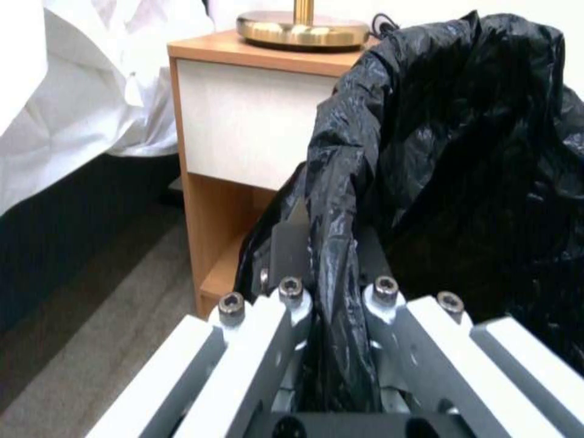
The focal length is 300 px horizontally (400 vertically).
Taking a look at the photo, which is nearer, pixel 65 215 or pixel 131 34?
pixel 65 215

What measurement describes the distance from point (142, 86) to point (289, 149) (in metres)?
0.285

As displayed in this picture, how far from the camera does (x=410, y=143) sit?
16.8 centimetres

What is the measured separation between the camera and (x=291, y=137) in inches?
17.94

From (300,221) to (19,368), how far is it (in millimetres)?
729

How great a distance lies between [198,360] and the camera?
0.075m

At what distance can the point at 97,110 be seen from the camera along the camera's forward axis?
370 millimetres

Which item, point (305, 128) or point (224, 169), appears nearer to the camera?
point (305, 128)

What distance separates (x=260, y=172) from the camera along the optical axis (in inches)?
19.56

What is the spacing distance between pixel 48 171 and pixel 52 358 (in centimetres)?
39.7

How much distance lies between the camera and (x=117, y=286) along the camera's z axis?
739 millimetres

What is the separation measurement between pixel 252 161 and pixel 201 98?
0.109 metres

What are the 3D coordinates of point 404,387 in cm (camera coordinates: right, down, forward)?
(3.3, 3.7, 8.6)

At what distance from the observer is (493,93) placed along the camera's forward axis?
161 millimetres

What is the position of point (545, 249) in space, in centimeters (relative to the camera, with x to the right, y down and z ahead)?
(15.5, 1.4, 17.8)

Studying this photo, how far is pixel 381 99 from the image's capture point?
130mm

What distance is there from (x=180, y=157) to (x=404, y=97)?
46.4cm

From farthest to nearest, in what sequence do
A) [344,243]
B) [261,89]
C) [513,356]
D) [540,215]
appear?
[261,89], [540,215], [344,243], [513,356]

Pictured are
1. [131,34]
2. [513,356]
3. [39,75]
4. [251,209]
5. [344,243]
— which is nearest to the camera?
[513,356]

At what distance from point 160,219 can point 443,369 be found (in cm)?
99.7

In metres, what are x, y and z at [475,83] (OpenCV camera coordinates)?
(0.101, -0.055, 0.159)

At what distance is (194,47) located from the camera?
1.463ft

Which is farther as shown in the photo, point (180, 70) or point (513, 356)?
point (180, 70)
